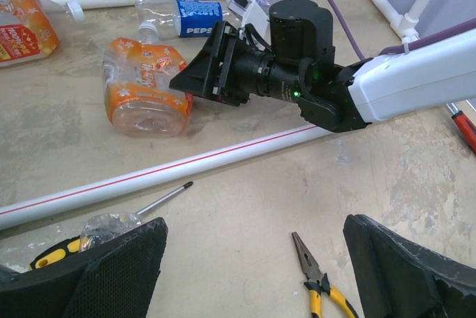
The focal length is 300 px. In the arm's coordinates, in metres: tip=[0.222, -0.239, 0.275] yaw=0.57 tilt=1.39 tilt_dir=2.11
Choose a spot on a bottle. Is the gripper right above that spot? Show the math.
Bottle: pixel (147, 108)
Going straight down, the gripper lands at: (228, 299)
Gap right in the image ≈ -0.130 m
Gap up in the image ≈ 0.220 m
Image right, in the arm's axes = (cos(yaw), sin(yaw)) = (cos(0.57), sin(0.57)) = (0.842, 0.540)
Image up, in the arm's axes = (-sin(yaw), cos(yaw)) = (-0.540, 0.842)
Move = gap right × image right + gap up × image up = -0.130 × (0.842, 0.540) + 0.220 × (-0.540, 0.842) = (-0.228, 0.115) m
New position = tip + move = (0.222, -0.239) + (-0.228, 0.115) = (-0.006, -0.124) m
Distance to move = √((-0.228)² + 0.115²) = 0.255 m
Lined up (within 0.02 m)? 0.255 ≥ 0.02, so no
